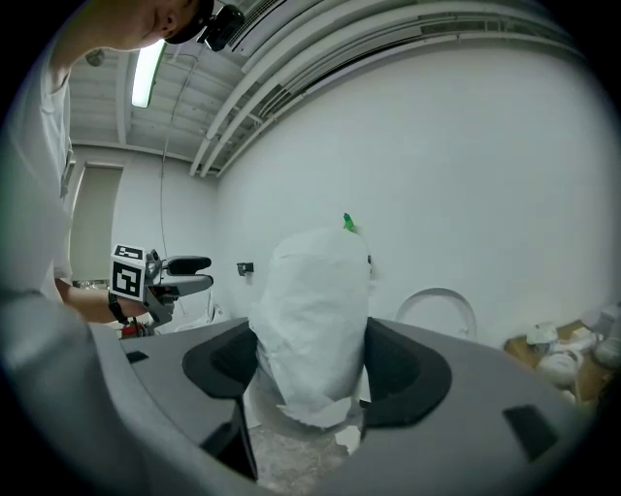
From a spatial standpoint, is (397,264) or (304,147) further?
(304,147)

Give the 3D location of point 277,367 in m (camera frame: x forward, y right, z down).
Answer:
(0.064, -0.019, 0.065)

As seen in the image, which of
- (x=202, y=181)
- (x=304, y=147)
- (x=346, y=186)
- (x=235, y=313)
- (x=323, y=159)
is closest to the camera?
(x=346, y=186)

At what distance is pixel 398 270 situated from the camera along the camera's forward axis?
63.7cm

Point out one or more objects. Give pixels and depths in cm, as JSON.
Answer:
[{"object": "roll", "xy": [315, 311], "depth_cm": 7.2}]

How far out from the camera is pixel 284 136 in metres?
1.15

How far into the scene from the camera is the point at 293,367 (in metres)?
0.06

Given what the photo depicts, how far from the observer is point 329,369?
0.206ft

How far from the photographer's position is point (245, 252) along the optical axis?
1499 millimetres

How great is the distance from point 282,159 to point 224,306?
2097 millimetres

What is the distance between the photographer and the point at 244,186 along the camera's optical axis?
1.56m

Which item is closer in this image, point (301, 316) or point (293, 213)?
point (301, 316)

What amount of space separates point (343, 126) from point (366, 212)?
2.037 ft

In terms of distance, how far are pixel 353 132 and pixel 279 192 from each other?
2.334 feet

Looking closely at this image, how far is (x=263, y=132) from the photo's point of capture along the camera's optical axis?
1389mm

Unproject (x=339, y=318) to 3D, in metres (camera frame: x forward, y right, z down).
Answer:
(0.073, 0.015, 0.039)

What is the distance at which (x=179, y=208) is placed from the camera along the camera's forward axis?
169.1 centimetres

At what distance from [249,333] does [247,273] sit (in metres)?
1.58
